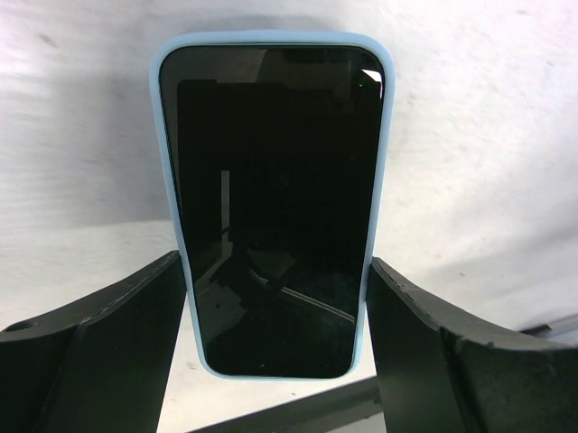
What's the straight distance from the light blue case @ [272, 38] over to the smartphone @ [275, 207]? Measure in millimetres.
Looks like 53 millimetres.
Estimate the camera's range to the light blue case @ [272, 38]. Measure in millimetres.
101 millimetres, roughly.
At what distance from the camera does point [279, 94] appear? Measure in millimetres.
107 millimetres.
